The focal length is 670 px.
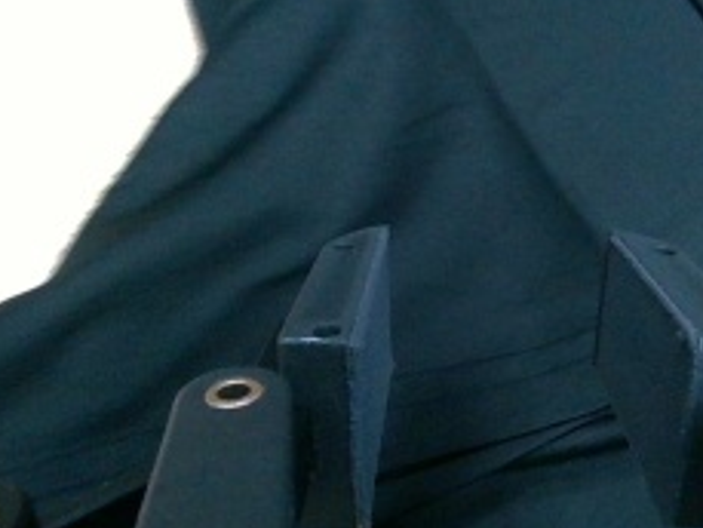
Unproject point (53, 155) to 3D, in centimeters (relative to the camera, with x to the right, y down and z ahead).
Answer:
(-6.9, -2.6, 16.5)

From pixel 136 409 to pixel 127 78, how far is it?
3.48 inches

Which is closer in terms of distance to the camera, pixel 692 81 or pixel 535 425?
pixel 535 425

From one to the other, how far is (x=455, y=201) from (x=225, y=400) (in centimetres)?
11.2

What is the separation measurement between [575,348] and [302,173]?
0.264 feet

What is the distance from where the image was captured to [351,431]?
0.08 metres

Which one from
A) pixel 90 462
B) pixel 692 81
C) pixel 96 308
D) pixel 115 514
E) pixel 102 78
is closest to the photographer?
pixel 115 514

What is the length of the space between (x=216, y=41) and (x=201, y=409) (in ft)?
0.47

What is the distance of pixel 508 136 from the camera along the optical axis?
184 mm

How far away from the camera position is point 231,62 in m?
0.18

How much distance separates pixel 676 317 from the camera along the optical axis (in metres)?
0.07

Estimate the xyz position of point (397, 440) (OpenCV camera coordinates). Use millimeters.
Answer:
(11, 39, 146)

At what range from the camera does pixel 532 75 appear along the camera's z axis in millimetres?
196

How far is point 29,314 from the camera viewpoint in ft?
0.47

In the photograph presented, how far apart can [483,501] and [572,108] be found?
0.379ft

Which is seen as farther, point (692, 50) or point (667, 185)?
point (692, 50)

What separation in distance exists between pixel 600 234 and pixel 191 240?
10.3cm

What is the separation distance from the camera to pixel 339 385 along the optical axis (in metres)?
0.07

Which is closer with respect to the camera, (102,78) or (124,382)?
(124,382)

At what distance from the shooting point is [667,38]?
212 millimetres

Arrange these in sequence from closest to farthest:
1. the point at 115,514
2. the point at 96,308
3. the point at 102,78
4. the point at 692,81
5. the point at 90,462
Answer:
the point at 115,514, the point at 90,462, the point at 96,308, the point at 102,78, the point at 692,81

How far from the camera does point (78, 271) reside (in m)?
0.15

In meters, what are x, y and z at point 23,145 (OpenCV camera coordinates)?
(-0.076, -0.028, 0.166)
